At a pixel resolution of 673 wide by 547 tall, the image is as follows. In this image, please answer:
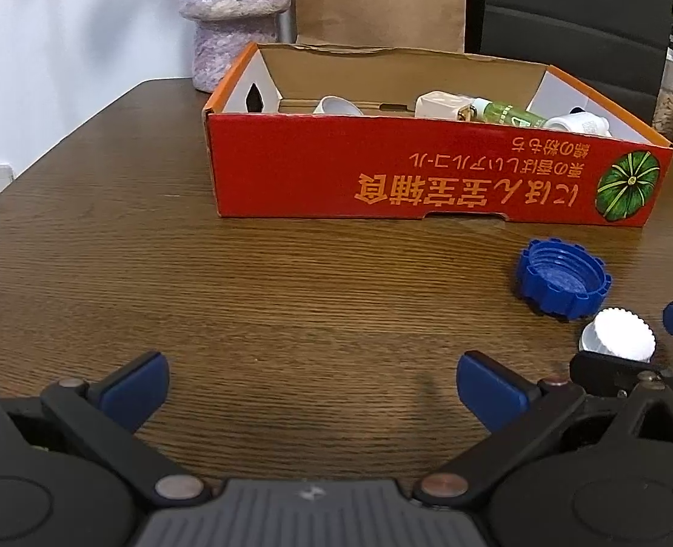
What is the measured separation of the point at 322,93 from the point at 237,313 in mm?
312

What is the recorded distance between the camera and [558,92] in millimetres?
406

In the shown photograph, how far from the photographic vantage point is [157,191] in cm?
30.5

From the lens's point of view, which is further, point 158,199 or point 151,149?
point 151,149

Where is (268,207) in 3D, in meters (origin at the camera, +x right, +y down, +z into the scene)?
(-0.042, -0.041, 0.276)

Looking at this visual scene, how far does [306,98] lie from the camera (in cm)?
44.9

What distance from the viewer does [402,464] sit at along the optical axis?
15.7cm

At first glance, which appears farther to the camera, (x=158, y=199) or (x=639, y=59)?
(x=639, y=59)

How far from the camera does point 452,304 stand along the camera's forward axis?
22.8 centimetres

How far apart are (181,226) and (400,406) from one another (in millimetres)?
175

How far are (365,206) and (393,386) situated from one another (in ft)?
0.417

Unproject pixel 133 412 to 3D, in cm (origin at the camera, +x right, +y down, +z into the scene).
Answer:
(-5.5, 3.9, 11.2)

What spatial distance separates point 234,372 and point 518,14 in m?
0.459

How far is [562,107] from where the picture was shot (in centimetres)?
39.7

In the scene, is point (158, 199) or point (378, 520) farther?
point (158, 199)

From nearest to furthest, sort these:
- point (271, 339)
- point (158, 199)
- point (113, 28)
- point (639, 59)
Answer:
point (271, 339) < point (158, 199) < point (639, 59) < point (113, 28)

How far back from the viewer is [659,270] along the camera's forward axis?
259 mm

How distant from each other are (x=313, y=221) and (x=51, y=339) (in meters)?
0.169

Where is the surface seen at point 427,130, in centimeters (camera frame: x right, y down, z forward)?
(5.2, -8.0, 24.4)

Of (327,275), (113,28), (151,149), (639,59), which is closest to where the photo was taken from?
(327,275)

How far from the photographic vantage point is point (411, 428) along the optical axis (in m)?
0.171

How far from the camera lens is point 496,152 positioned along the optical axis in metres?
0.254

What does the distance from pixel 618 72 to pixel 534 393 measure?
0.511m
